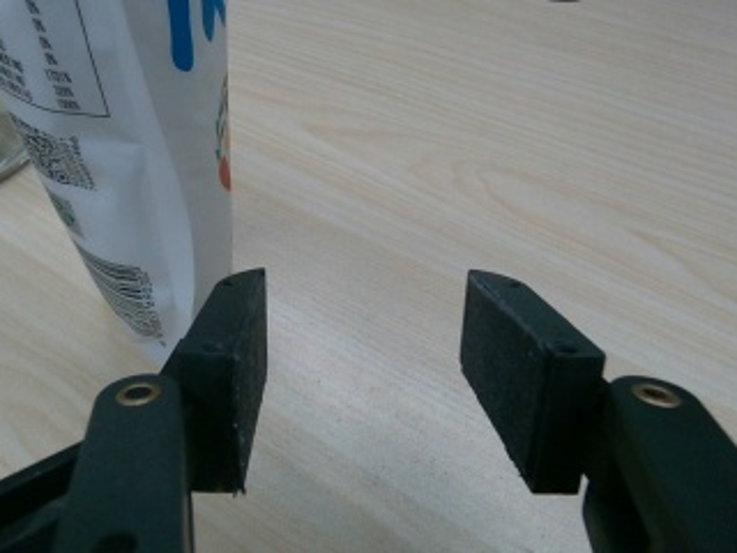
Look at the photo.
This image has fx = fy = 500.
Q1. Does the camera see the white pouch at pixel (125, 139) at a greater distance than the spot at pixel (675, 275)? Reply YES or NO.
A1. NO

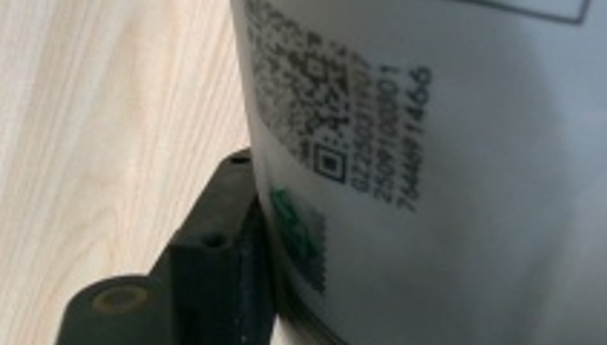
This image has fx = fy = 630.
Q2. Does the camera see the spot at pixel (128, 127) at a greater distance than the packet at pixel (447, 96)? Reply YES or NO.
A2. YES

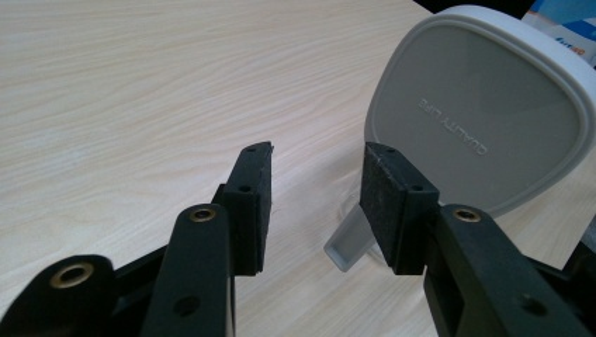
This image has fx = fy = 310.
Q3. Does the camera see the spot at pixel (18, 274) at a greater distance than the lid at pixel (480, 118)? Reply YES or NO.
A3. YES

